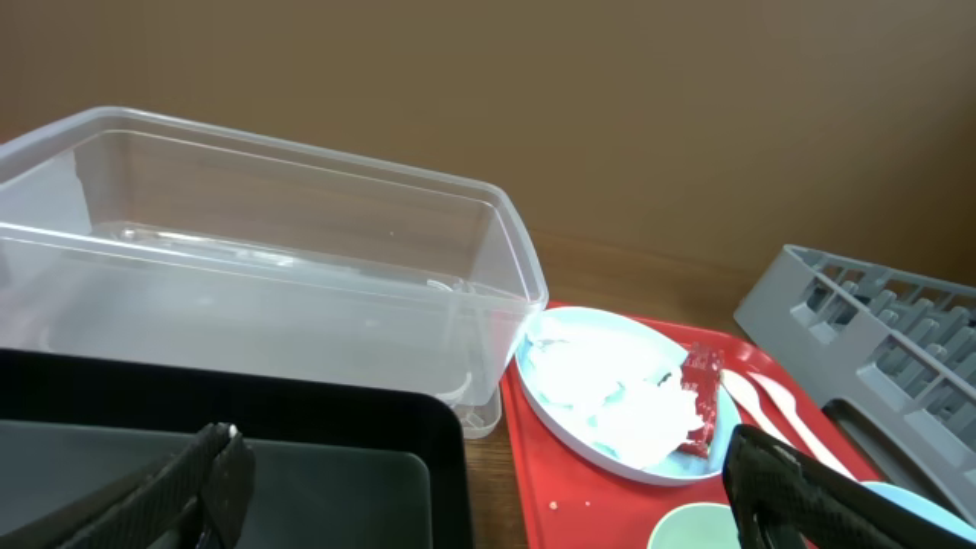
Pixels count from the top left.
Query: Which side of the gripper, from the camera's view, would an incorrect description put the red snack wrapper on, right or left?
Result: left
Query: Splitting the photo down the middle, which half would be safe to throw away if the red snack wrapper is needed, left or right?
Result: left
